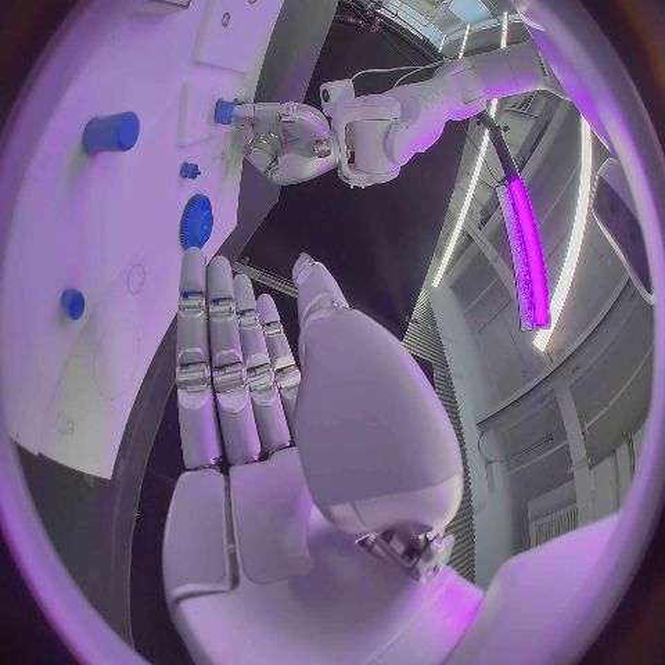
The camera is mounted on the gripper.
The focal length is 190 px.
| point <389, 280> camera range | 1239 mm. |
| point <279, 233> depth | 1060 mm. |
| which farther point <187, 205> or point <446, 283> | Point <446, 283>. |
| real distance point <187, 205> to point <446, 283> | 3355 mm. |
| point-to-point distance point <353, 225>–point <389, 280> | 397 mm. |
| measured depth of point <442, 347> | 1648 mm. |
